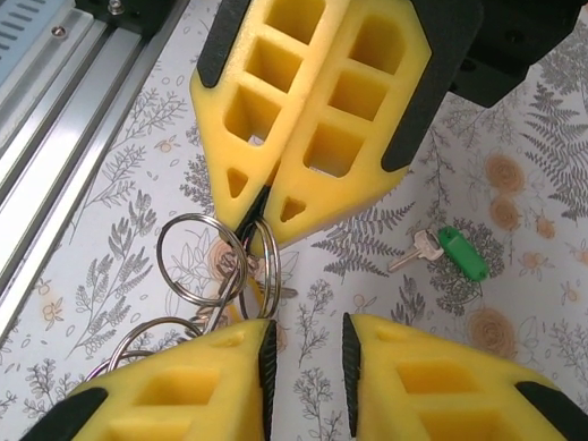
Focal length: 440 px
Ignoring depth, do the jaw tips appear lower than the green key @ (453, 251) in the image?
Yes.

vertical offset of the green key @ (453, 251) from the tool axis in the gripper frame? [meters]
The up/down move of the end effector in its own frame that lines it up with the green key @ (453, 251) is 0.132 m down.

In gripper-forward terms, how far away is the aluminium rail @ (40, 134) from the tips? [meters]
It's 0.228 m.

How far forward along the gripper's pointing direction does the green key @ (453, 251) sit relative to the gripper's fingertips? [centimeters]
About 21.5 cm, forward only.

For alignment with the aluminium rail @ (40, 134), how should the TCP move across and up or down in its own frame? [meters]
The gripper should go 0.189 m to the left and 0.039 m down.

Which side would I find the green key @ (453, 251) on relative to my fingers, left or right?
right

